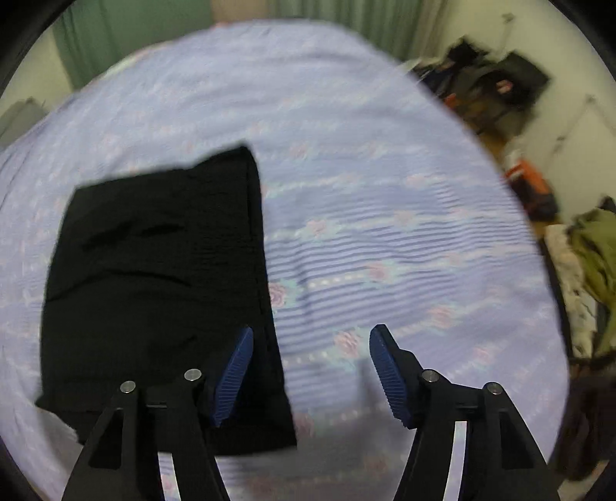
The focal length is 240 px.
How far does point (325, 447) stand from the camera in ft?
0.43

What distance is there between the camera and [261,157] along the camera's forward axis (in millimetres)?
231

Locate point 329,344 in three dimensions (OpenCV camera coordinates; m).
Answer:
(0.013, 0.057, 0.164)

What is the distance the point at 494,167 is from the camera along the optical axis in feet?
0.95

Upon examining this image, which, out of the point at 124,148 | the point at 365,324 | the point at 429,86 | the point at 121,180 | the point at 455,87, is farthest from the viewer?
the point at 429,86

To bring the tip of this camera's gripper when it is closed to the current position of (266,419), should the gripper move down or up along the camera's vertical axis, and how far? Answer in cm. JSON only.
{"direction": "down", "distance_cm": 6.4}

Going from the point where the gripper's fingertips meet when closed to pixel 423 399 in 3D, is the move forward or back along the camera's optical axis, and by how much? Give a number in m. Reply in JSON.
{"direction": "back", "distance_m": 0.065}

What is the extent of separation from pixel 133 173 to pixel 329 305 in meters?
0.28

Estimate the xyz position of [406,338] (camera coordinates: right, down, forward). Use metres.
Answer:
(0.074, 0.057, 0.169)

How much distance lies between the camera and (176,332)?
5.66 inches

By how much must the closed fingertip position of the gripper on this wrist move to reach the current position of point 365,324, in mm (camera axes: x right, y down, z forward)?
(39, 8, 42)

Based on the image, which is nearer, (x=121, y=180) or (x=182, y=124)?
(x=121, y=180)

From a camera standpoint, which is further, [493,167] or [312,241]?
[493,167]

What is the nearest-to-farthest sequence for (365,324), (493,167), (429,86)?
(365,324) → (493,167) → (429,86)

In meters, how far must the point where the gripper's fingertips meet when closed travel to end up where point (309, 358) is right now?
0.04

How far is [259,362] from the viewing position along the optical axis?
144mm

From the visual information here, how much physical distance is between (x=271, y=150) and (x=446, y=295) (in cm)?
22.8

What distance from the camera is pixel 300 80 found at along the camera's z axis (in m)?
0.32

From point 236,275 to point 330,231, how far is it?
0.09m

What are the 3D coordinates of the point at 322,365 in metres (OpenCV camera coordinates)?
(0.008, 0.071, 0.157)

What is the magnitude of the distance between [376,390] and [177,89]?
1.767ft

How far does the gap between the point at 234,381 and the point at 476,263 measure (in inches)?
9.43

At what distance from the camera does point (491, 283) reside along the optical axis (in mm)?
196

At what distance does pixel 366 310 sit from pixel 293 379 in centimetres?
7.5

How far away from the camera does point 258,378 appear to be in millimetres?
140

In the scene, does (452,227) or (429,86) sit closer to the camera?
(452,227)

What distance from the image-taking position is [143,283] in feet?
0.50
